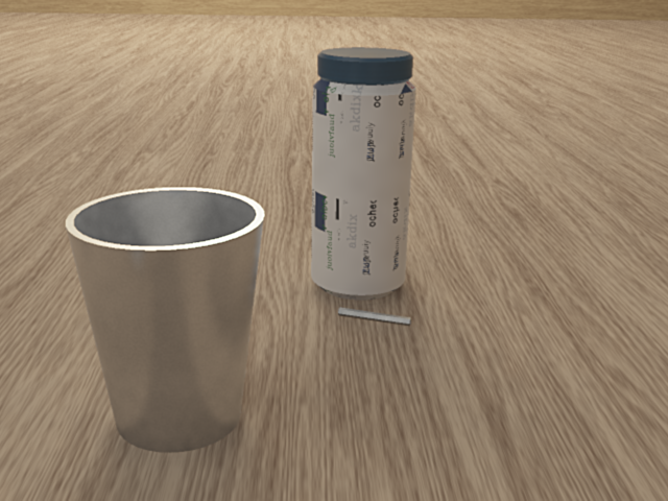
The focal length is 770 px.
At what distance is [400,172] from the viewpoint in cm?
45.5

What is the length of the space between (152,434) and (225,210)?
0.104 m

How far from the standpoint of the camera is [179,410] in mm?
320

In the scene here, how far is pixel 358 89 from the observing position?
43.1 centimetres

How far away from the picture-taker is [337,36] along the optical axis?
2.018 metres

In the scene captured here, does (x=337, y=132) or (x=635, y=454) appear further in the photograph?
(x=337, y=132)

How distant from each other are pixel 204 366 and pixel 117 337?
3.7 centimetres

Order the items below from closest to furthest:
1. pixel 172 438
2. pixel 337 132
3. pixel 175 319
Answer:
1. pixel 175 319
2. pixel 172 438
3. pixel 337 132

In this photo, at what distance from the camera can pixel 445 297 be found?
48.6 centimetres

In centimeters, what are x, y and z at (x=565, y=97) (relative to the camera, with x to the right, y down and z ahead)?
(35.4, -23.4, 118.8)

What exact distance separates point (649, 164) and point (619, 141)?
0.106m

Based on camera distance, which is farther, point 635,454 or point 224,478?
point 635,454

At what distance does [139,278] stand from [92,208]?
61mm

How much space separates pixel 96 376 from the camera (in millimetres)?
388

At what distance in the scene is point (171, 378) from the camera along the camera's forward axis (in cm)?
31.2

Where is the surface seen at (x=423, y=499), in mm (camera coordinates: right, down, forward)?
(35, 98, 306)

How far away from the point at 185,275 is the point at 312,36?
5.930 feet

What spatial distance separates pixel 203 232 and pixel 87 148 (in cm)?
52.5

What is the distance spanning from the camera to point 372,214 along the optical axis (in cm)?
45.5

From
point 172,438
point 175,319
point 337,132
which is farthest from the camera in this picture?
point 337,132

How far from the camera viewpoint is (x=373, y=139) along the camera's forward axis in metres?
0.438

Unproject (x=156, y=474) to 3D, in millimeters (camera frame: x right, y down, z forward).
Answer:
(-73, 92, 316)
